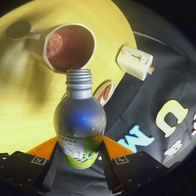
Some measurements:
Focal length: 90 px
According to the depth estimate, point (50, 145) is 9.2 cm from the camera.
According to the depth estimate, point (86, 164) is 11.3 cm from the camera.
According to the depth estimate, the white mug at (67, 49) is 15.0 cm from the camera.
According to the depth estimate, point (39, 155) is 6.5 cm from the camera.
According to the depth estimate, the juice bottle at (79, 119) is 7.9 cm from the camera.
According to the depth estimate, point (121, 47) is 39.4 cm from the camera.
